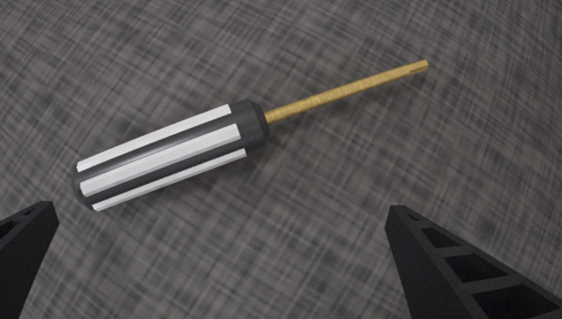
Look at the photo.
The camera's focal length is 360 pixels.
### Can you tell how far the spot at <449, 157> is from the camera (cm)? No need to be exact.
Roughly 13 centimeters from the viewpoint.

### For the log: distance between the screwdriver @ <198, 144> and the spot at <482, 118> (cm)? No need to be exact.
Somewhere around 12 centimeters.

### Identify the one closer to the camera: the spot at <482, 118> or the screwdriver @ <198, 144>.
I'd say the screwdriver @ <198, 144>.

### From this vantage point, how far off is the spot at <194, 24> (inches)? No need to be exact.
That's 5 inches.

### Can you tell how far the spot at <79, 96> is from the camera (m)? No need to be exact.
0.13 meters.

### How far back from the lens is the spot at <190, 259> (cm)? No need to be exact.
About 12 centimeters from the camera.

